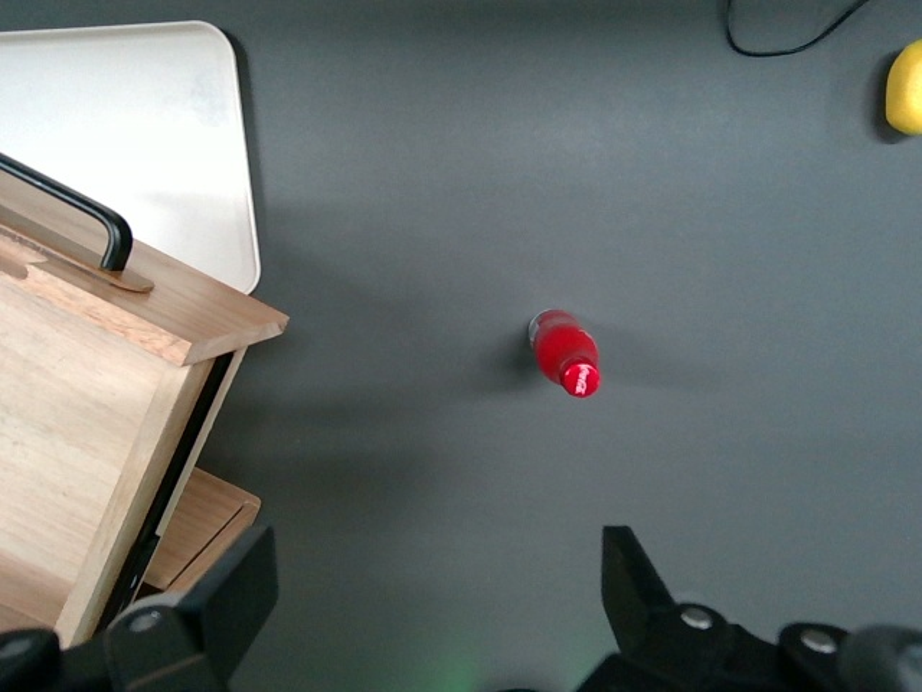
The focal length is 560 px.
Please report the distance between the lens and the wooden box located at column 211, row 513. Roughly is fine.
about 0.58 meters

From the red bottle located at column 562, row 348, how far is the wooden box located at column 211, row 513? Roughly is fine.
about 0.41 meters

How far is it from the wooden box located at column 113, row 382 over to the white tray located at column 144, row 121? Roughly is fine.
about 0.31 meters

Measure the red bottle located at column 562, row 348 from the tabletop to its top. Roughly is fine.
about 0.19 meters

